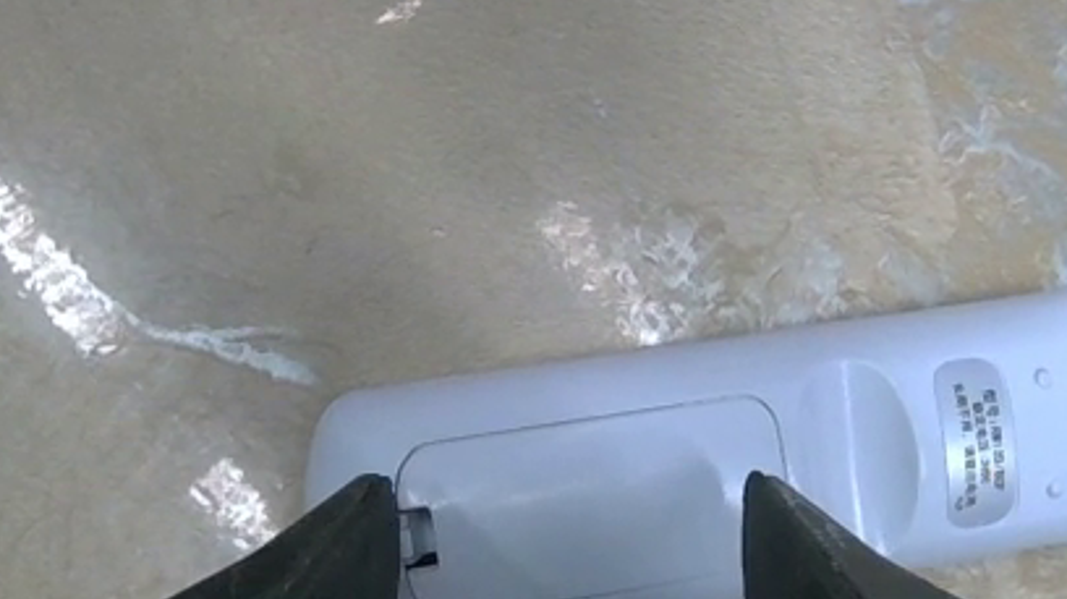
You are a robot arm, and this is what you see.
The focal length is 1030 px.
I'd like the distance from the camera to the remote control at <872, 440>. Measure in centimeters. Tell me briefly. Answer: In this image, the depth of the remote control at <872, 440> is roughly 17 cm.
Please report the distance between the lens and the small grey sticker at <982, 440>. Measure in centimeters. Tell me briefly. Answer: The distance between the lens and the small grey sticker at <982, 440> is 17 cm.
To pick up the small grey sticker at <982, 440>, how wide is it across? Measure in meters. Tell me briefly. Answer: Width-wise, the small grey sticker at <982, 440> comes in at 0.01 m.
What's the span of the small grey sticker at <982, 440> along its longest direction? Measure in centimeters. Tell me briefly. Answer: At full length, the small grey sticker at <982, 440> measures close to 3 cm.
